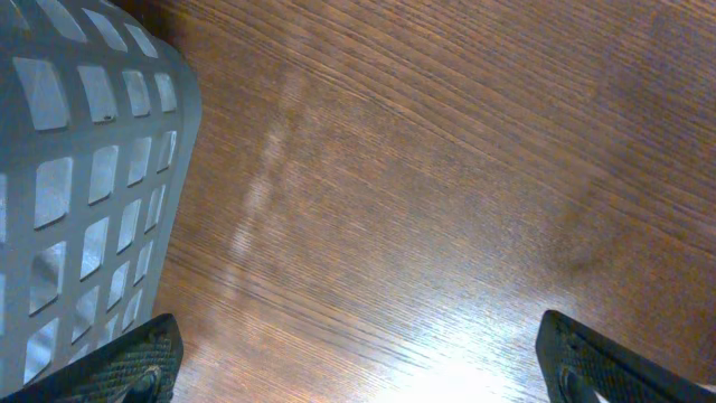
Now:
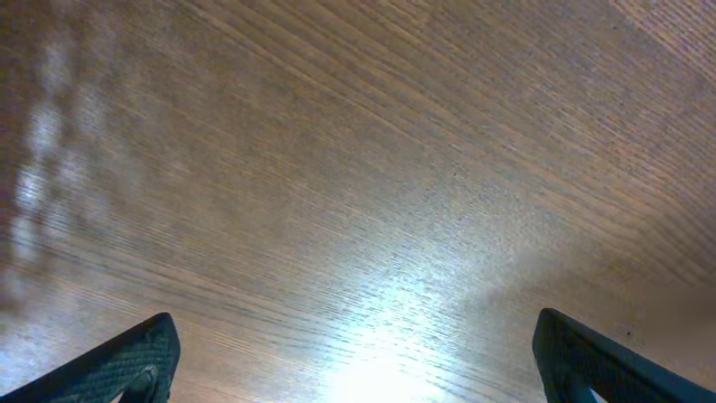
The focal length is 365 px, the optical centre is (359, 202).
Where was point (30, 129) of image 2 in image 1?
[249, 196]
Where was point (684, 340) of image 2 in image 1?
out of view
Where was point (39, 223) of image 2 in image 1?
[243, 269]
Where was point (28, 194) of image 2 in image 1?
[239, 246]
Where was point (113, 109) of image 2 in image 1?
[311, 180]
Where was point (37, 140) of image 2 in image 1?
[252, 205]
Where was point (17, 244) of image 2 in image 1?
[225, 286]
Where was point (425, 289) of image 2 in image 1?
hidden
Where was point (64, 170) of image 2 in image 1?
[267, 228]
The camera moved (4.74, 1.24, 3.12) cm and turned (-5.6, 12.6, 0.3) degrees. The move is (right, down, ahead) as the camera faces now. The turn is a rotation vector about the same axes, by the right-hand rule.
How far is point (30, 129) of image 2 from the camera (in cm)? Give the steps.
Same point in image 1: (249, 196)
Lens distortion: small
With the camera's turn undone = (249, 196) rotated by (5.6, -12.6, -0.3) degrees = (152, 158)
Parallax in x = 152 - 30 = 122 px
Pixels from centre = 152 - 359 = -207 px
Depth = (focal length * move right - pixels from centre * move ahead) / parallax = (365 * 4.74 - (-207) * 3.12) / 122 = (1730.1 - (-645.84)) / 122 = 2375.94 / 122 = 19.5 cm
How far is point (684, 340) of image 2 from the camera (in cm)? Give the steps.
Same point in image 1: out of view, so can't triangulate
Estimated depth: about 28.2 cm
